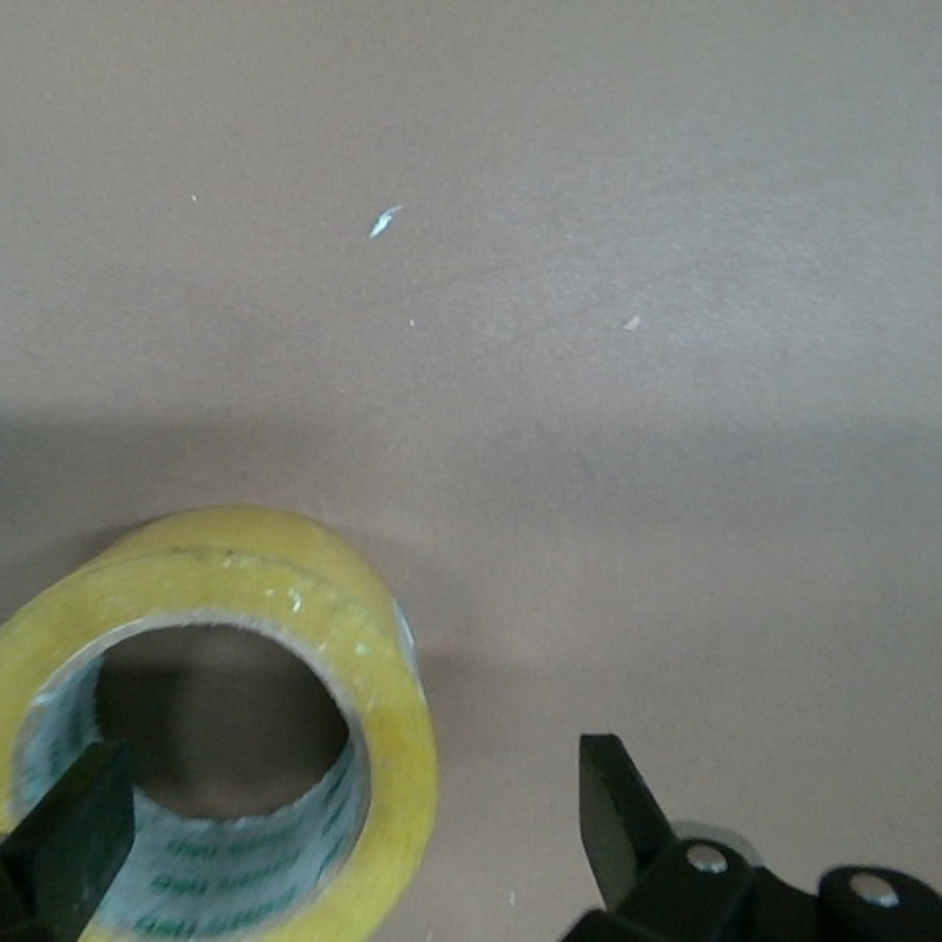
Please estimate the fingertips' distance from the tape. Give it in cm.
4.0 cm.
